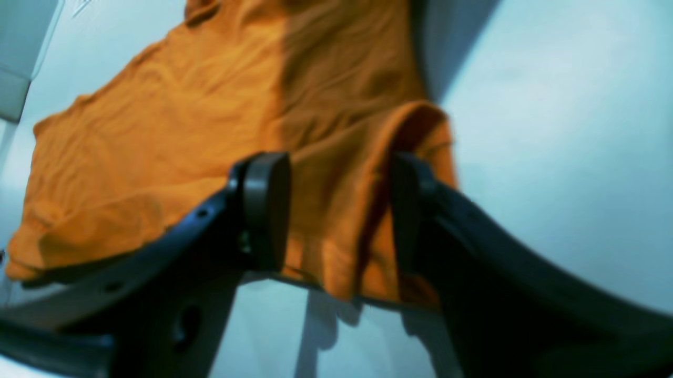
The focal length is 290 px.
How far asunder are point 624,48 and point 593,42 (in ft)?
0.041

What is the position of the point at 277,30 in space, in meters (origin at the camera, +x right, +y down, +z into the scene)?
(-0.049, -0.129, 0.233)

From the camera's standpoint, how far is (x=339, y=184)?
15.6cm

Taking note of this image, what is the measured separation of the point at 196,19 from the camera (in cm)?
29.6

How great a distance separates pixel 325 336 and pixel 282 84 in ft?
0.579

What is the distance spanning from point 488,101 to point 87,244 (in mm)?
339

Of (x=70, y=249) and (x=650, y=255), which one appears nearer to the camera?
(x=650, y=255)

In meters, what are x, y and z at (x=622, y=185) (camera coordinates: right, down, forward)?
(0.124, -0.002, 0.124)

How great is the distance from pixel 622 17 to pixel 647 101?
0.144 ft

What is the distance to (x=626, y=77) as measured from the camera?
5.08 inches

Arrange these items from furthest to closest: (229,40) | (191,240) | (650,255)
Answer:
(229,40), (650,255), (191,240)

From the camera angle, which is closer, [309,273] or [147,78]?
[309,273]

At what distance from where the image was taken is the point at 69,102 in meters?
0.452

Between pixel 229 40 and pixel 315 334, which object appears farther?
pixel 229 40

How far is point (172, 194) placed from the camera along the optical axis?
0.687 ft

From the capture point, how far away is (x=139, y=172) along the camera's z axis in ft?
0.930

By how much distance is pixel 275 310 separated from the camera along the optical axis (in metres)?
0.190

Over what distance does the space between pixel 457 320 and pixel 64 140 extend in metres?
0.542

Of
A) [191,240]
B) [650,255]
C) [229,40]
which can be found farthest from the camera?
[229,40]

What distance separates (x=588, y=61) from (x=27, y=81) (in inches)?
38.63

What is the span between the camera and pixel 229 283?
0.087 metres

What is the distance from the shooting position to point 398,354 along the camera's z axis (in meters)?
0.151

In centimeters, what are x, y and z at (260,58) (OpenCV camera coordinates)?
(-6.2, -10.7, 23.3)
